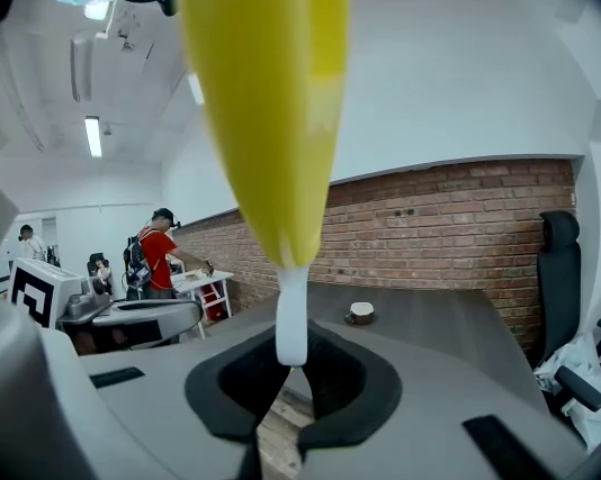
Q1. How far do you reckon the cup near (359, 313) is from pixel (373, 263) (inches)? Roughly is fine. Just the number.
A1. 17

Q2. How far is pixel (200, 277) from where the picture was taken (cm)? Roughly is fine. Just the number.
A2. 160

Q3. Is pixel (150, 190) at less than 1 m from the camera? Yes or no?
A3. No

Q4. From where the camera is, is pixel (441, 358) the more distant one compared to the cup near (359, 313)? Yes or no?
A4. No

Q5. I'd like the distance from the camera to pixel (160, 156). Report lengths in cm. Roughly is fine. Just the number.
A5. 278

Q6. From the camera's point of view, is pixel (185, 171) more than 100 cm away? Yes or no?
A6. Yes

